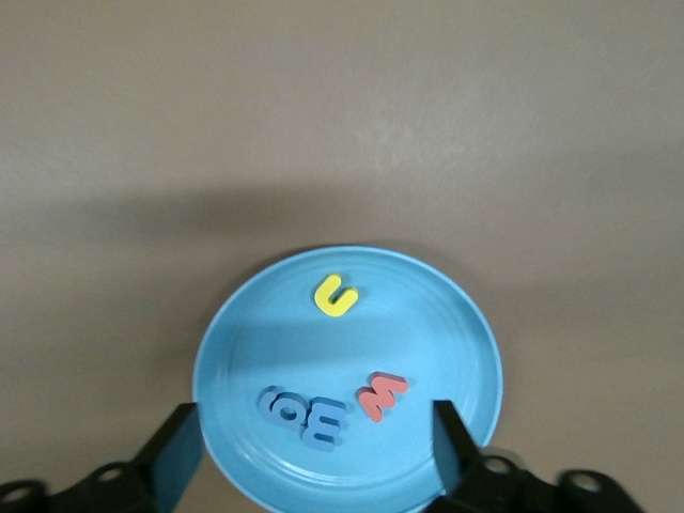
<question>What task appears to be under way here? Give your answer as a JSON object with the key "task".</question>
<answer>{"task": "handling letter-shaped pieces on a plate with a gripper"}</answer>
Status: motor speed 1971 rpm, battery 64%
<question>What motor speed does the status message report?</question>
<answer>1971 rpm</answer>
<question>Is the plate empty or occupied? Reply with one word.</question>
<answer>Occupied</answer>
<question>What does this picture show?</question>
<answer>A robot gripper is positioned over a round blue plate holding a few colourful letter-shaped pieces on a plain beige-brown surface.</answer>
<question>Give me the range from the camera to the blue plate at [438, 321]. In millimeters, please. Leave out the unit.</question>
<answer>267</answer>
